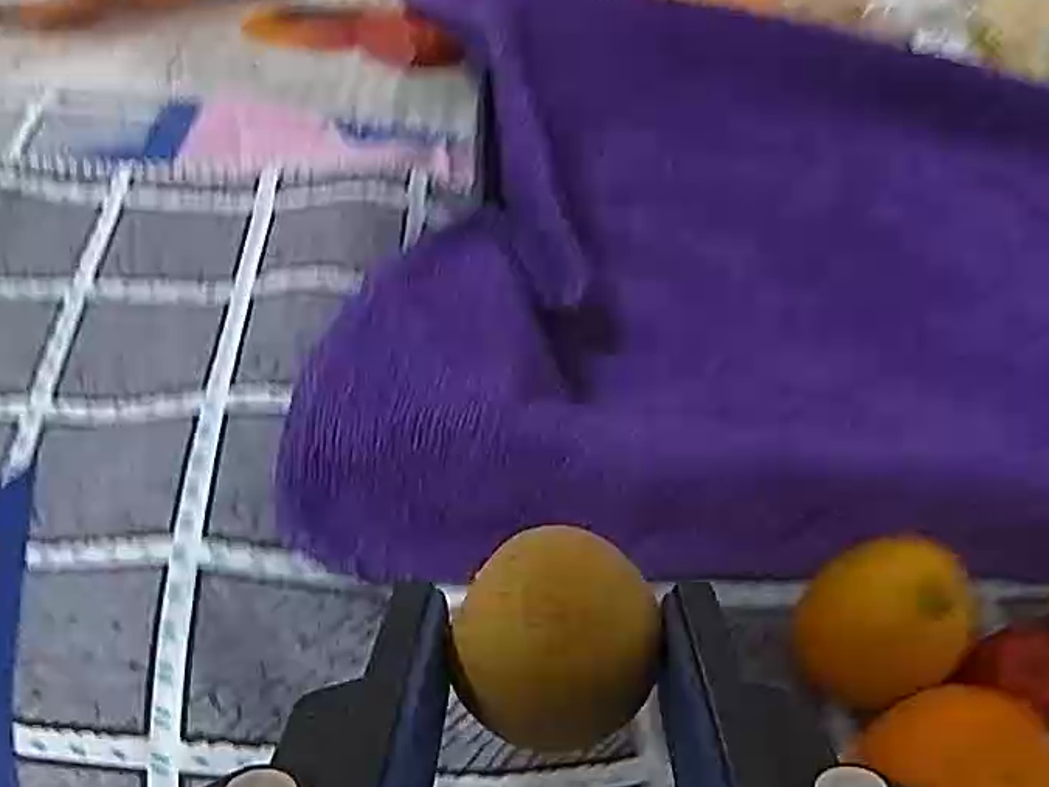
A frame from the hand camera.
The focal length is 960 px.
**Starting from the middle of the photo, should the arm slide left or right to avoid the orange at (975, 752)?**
left

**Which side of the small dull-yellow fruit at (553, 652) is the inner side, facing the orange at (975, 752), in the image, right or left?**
right

